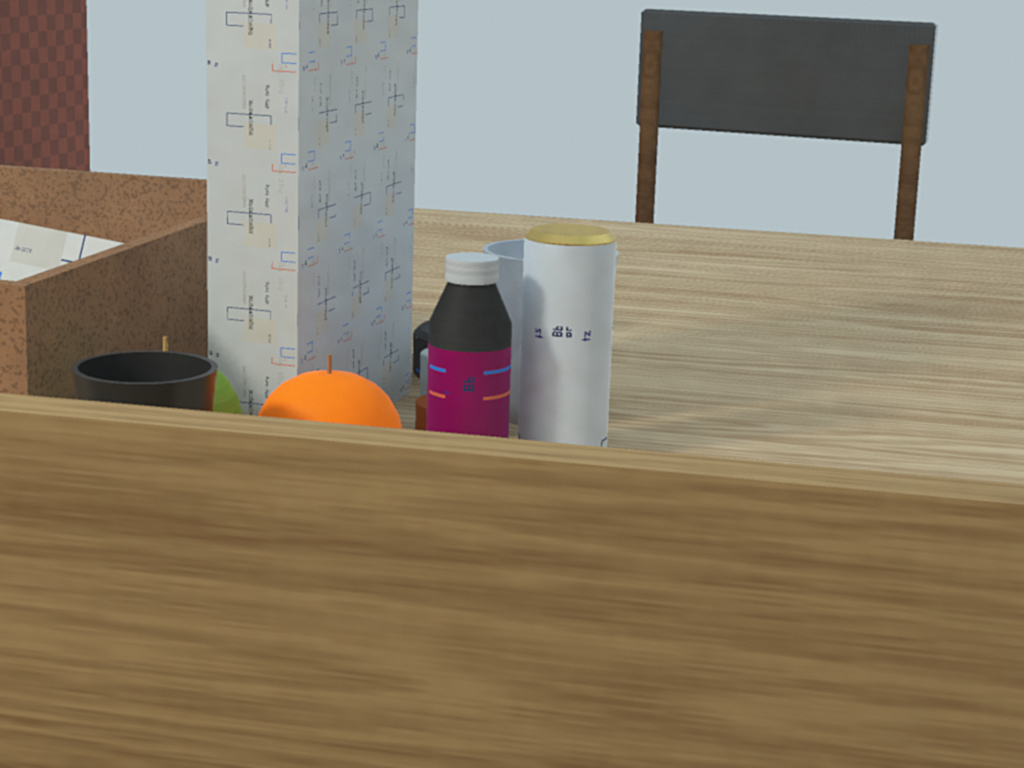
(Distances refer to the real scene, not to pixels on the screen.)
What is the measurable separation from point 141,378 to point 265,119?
173 mm

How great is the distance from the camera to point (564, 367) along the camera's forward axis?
1.075 meters

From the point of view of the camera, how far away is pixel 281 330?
1052mm

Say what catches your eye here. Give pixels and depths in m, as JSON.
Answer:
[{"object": "bottle", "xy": [469, 351], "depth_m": 1.043}]

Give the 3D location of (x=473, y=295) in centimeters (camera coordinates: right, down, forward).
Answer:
(-2.1, -4.9, 104.4)

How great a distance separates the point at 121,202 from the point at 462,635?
85.2 centimetres

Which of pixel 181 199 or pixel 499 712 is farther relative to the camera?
pixel 181 199

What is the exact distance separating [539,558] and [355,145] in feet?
1.944

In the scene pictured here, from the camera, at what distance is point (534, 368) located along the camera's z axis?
42.65 inches

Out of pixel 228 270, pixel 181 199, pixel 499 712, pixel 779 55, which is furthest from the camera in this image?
pixel 779 55

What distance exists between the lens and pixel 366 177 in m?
1.127

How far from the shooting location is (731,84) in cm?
268.9

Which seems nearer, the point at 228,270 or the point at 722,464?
the point at 722,464

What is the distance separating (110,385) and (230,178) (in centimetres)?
20.1

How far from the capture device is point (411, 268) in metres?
1.221

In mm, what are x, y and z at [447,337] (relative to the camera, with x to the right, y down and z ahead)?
(-36, -26, 1045)

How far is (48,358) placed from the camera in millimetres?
975

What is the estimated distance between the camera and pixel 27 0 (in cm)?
590.2
